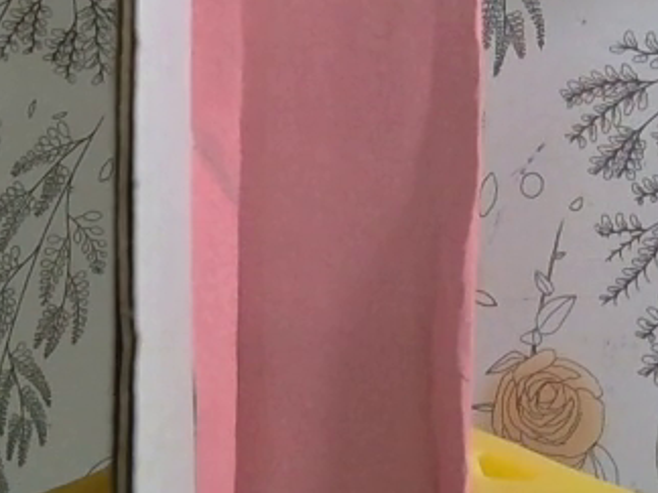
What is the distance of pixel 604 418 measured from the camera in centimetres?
19.2

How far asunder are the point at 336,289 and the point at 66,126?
6.16 inches

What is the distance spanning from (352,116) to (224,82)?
1.2 centimetres

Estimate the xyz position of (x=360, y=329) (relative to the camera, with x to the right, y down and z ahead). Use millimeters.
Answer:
(3, 7, 71)

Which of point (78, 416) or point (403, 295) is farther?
point (78, 416)

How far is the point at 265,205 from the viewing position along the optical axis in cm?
7.0

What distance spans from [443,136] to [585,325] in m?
0.137

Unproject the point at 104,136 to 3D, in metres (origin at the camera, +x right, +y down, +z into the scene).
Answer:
(-0.059, -0.029, 0.205)

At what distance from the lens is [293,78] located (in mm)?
70

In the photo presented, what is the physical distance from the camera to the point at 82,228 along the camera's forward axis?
20.3 cm

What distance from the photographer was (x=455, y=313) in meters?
0.071

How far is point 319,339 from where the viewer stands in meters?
0.071

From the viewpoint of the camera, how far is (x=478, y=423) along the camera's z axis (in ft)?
0.634

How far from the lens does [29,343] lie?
0.201 meters

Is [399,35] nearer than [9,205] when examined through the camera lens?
Yes

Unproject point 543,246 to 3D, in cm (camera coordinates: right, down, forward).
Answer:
(5.3, 0.0, 19.6)

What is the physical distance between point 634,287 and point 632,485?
4.6cm

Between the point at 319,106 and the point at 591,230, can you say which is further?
the point at 591,230

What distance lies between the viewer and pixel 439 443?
0.235ft

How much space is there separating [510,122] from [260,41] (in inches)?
5.55

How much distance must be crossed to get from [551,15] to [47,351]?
15.5 cm
